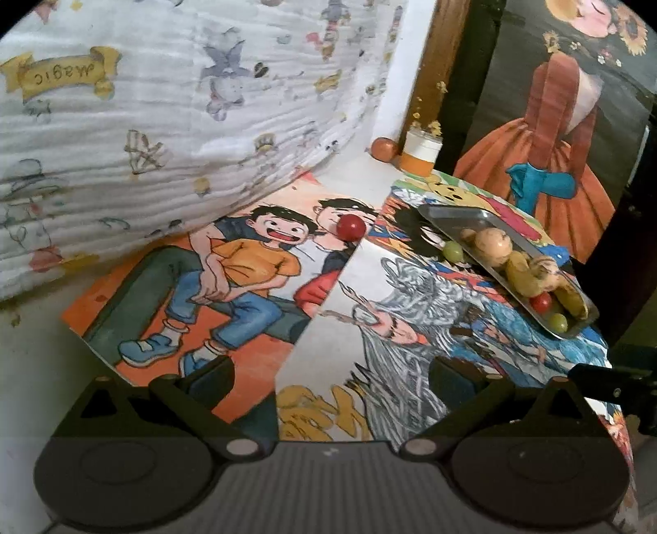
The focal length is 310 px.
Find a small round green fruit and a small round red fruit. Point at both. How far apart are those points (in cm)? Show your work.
Small round green fruit: pixel (453, 251), depth: about 34.5 cm
Small round red fruit: pixel (351, 227), depth: about 31.7 cm
Difference in the image plane: about 12.7 cm
Depth difference = 34.5 - 31.7 = 2.8 cm
Distance = sqrt(difference in the image plane^2 + depth difference^2) = sqrt(12.7^2 + 2.8^2) = 13.0 cm
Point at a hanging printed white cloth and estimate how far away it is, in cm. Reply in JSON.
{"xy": [164, 123], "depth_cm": 15.4}
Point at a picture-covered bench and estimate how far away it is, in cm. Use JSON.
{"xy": [329, 362], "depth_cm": 19.0}
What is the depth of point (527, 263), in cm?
35.6
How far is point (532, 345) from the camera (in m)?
0.262
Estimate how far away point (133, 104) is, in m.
0.126
